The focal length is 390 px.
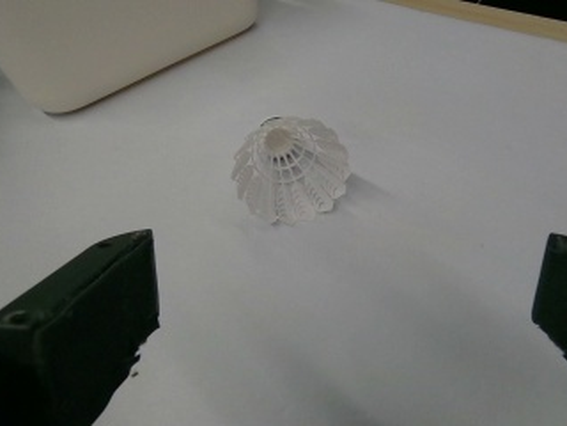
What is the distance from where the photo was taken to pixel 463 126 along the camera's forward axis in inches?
9.70

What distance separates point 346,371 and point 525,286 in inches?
3.52

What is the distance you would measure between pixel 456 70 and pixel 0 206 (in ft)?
1.143

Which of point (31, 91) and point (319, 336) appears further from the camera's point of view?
point (31, 91)

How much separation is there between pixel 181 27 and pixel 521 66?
0.293 metres

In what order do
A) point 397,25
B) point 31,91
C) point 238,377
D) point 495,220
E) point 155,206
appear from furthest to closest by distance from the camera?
point 397,25, point 31,91, point 155,206, point 495,220, point 238,377

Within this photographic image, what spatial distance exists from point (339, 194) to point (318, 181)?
0.014 m

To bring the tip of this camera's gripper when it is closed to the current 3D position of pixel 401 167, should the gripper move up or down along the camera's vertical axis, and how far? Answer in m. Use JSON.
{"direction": "up", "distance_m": 0.034}

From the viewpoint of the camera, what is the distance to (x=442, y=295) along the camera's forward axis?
0.564 ft

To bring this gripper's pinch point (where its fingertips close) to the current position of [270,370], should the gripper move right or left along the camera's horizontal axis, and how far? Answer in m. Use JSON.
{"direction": "left", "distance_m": 0.021}

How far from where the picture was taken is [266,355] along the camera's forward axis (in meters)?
0.169

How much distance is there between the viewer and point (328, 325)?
17.3cm

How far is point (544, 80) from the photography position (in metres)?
0.267

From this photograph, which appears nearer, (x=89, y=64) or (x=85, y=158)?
(x=85, y=158)

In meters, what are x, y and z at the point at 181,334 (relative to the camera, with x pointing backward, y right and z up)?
(-0.184, -0.048, -0.057)

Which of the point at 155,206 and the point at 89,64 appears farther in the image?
the point at 89,64

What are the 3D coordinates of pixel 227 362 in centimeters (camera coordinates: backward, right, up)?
(-17.1, -2.4, -6.6)

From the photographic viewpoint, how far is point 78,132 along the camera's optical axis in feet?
1.053

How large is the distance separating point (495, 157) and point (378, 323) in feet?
0.428

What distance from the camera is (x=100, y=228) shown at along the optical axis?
24.2 cm

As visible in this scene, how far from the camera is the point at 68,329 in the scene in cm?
6.3

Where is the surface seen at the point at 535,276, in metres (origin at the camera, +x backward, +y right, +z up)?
(-0.169, 0.116, -0.029)

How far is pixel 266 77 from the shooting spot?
337 millimetres

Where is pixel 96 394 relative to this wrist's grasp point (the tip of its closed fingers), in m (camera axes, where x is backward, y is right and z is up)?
(0.042, -0.049, -0.026)

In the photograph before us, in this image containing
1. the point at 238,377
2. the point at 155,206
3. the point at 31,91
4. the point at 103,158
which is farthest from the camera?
the point at 31,91

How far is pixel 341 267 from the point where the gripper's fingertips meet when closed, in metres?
0.084

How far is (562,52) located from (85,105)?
0.397 m
